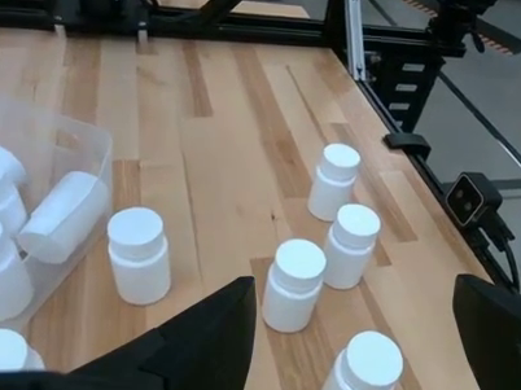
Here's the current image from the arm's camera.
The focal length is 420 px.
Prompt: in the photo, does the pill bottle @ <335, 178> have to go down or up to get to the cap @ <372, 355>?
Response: Down.

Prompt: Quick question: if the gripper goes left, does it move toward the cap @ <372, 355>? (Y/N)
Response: N.

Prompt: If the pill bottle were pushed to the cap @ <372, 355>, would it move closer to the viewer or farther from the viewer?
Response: Closer.

